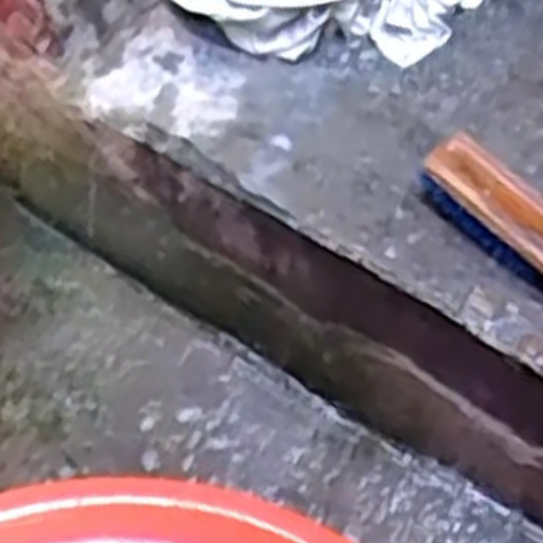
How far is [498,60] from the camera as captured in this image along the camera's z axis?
81.8cm

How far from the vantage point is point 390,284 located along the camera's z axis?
2.292 ft

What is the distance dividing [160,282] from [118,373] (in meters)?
0.071

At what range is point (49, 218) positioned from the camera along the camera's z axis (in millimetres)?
887

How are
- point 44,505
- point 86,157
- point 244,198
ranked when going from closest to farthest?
point 44,505 → point 244,198 → point 86,157

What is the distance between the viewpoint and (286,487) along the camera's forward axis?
0.772 metres

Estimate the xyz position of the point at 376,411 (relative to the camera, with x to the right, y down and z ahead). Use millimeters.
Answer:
(69, 92, 774)

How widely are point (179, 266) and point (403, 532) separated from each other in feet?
0.774

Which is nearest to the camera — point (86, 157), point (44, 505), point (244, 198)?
point (44, 505)

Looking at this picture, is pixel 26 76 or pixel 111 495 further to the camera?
pixel 26 76

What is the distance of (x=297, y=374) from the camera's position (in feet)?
2.630

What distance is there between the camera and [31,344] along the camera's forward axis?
0.835 meters

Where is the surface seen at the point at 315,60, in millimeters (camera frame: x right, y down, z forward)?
(30, -146, 812)

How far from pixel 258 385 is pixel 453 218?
0.621 feet

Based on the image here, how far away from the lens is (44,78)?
78.8 cm

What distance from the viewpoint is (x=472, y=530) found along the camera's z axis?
744mm

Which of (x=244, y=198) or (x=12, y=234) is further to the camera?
(x=12, y=234)

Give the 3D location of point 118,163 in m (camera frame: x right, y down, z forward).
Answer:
(-0.102, -0.073, 0.794)

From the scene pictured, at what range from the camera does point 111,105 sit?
78.2 centimetres

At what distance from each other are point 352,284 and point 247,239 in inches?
3.14

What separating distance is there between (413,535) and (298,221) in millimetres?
212
